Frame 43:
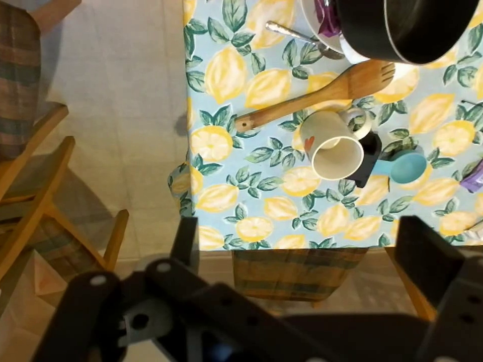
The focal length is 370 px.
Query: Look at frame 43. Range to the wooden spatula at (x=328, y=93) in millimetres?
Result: around 613 millimeters
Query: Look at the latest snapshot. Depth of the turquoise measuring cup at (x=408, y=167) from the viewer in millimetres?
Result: around 713 millimeters
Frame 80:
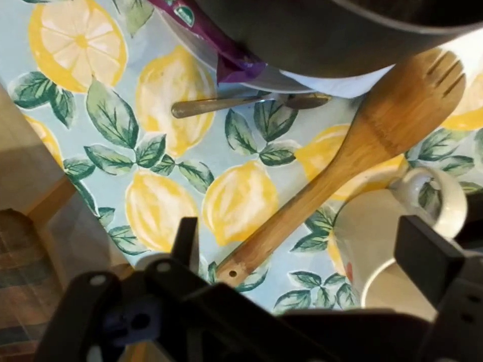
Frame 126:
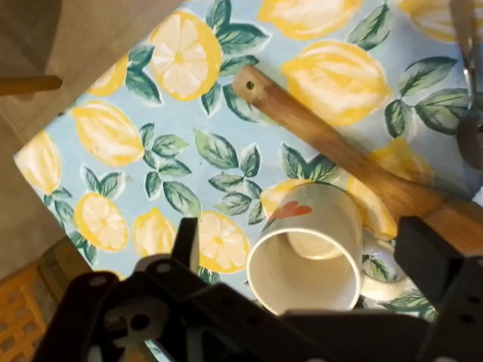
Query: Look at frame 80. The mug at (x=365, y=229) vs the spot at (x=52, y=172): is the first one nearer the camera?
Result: yes
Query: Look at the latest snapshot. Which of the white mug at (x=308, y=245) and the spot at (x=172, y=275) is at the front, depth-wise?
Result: the spot at (x=172, y=275)
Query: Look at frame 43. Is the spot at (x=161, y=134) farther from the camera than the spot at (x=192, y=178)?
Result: yes
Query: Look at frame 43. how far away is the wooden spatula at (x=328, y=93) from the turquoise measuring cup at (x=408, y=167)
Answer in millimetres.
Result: around 234 millimeters
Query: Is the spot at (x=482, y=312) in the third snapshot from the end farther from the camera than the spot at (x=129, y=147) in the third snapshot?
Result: no
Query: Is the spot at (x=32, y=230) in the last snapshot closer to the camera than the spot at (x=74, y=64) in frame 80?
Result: no
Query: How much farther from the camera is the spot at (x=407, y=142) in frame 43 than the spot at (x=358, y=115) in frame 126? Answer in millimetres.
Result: 397 millimeters
